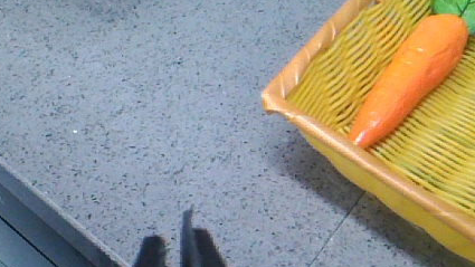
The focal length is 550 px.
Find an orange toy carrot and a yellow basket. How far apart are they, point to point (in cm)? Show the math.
Orange toy carrot: at (425, 59), depth ≈ 37.7 cm
Yellow basket: at (450, 171), depth ≈ 36.1 cm
Difference across the image ≈ 7.5 cm
Depth difference = 37.7 - 36.1 = 1.6 cm
Distance = sqrt(difference across the image^2 + depth difference^2) = sqrt(7.5^2 + 1.6^2) = 7.7 cm
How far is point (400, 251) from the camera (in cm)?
33.3
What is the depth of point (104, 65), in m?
0.423
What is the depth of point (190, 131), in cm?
38.6
